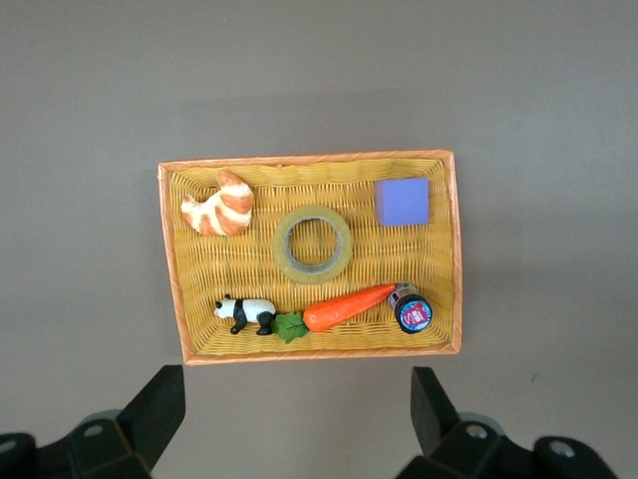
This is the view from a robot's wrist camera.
Drawing a vertical line through the tape at pixel (302, 273), how many of the purple block at pixel (402, 205) and the tape at pixel (302, 273) lie strictly to its left in the picture: none or one?

None

In a mirror-image copy of this photo, is the tape at pixel (302, 273) to the right or left of the purple block at pixel (402, 205)?

Right

After mirroring the image top-to-bottom, which would appear higher, the purple block at pixel (402, 205) or the carrot at pixel (324, 314)?

The carrot

